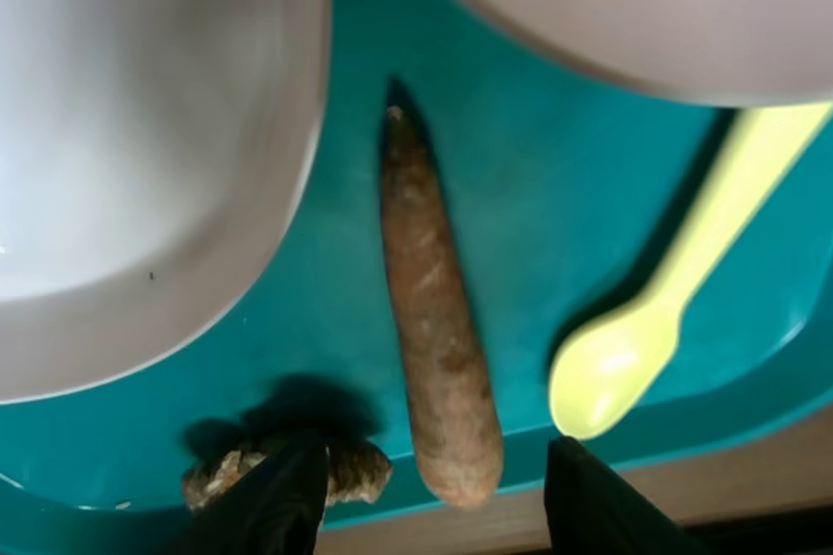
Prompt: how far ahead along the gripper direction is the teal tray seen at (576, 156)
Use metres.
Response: around 0.040 metres

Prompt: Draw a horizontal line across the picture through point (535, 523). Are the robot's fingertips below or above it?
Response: above

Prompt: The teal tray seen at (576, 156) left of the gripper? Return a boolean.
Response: false

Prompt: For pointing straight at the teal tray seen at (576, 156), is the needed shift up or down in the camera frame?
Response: up

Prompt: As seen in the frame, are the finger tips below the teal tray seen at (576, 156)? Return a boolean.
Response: true

